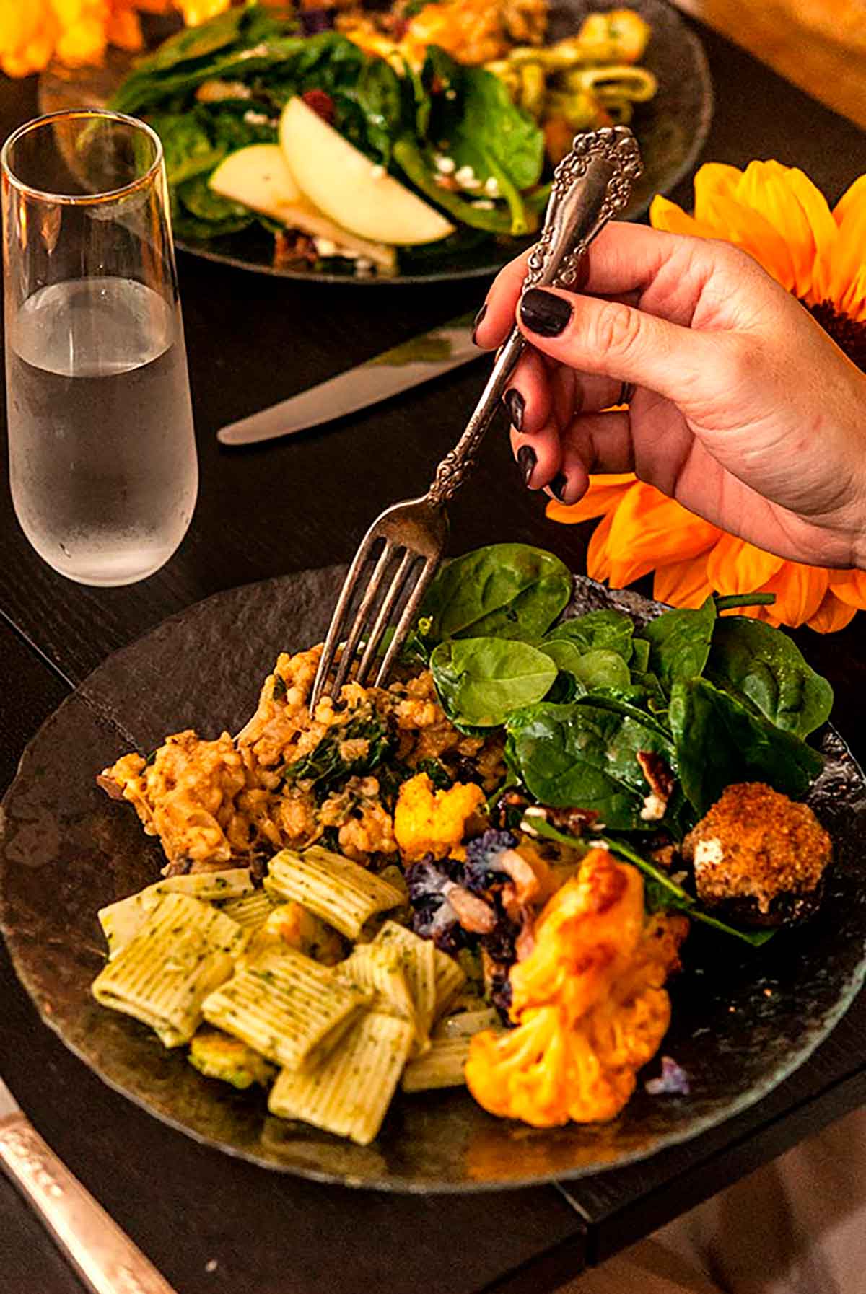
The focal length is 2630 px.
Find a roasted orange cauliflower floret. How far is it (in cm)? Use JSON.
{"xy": [583, 1005], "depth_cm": 63.2}
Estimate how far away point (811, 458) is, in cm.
76.5
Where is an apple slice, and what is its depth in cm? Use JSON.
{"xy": [288, 200], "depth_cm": 95.2}
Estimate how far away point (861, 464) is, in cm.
77.1
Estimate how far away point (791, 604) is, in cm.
80.0
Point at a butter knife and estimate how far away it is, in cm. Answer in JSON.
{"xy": [361, 384], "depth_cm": 89.5}
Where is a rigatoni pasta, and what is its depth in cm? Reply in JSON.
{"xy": [282, 1007], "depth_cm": 63.6}
